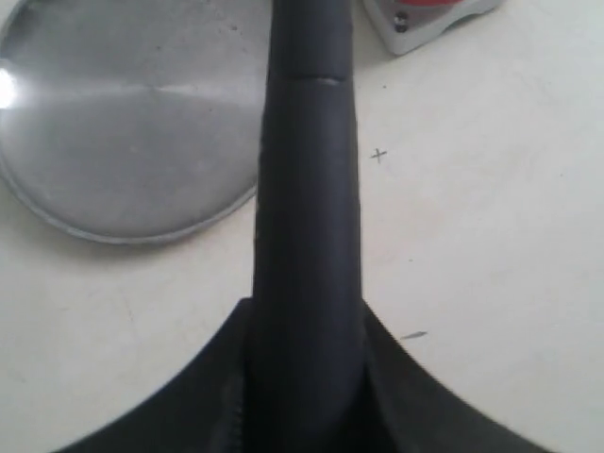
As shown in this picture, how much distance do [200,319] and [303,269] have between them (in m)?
0.212

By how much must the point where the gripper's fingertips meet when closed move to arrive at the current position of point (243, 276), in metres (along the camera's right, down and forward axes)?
(-0.035, 0.010, 0.155)

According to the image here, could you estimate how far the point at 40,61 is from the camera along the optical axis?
0.300m

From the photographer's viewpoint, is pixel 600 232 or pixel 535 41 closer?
pixel 600 232

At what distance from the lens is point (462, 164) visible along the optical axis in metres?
0.276

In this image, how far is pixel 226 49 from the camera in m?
0.296

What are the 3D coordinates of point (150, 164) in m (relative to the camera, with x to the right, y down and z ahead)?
(-0.092, -0.025, 0.288)

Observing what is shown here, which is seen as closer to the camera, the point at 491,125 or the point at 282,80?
the point at 282,80

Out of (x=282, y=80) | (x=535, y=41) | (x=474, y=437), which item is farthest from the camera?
(x=535, y=41)

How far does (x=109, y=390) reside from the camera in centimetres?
27.1

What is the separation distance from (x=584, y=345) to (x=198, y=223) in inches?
8.75

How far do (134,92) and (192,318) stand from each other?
0.146 meters

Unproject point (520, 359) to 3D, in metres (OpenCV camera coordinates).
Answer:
(0.120, 0.083, 0.256)

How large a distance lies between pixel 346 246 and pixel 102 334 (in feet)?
0.795

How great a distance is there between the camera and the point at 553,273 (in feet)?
0.859

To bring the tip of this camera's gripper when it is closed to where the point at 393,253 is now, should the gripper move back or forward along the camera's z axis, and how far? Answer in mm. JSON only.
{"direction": "forward", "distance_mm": 151}

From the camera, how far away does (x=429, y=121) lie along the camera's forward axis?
281 mm

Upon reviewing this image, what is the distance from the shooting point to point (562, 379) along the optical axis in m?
0.252

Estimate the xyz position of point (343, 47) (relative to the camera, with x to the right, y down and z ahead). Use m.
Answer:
(0.008, -0.030, 0.089)

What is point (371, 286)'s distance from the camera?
269 mm

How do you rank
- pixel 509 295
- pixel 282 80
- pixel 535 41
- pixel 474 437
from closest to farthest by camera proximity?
pixel 474 437, pixel 282 80, pixel 509 295, pixel 535 41

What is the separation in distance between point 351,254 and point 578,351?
0.768ft

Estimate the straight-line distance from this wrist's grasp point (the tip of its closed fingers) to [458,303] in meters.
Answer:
0.170

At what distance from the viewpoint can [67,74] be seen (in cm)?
30.1

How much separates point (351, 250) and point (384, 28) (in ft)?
0.749

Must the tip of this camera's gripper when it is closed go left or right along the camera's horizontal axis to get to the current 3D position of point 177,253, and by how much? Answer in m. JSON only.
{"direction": "left", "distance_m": 0.075}

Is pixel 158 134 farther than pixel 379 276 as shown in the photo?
Yes
